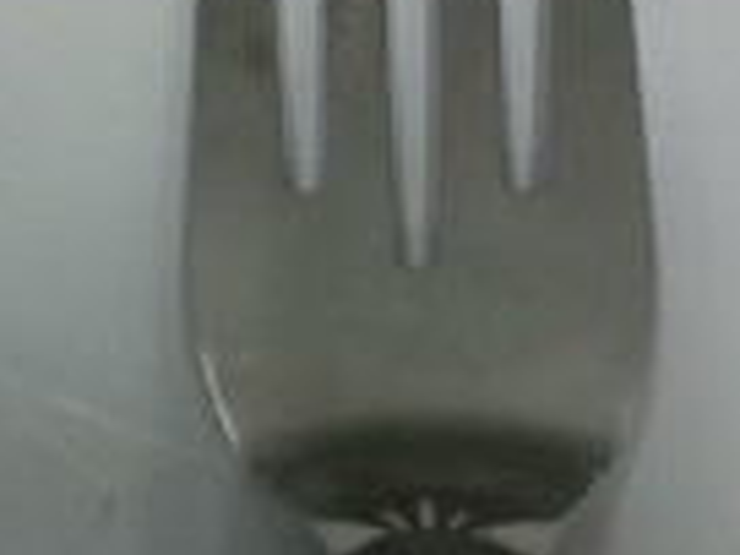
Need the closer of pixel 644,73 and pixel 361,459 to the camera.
Pixel 361,459
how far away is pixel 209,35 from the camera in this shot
Around 15.7cm
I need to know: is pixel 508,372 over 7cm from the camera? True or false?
True
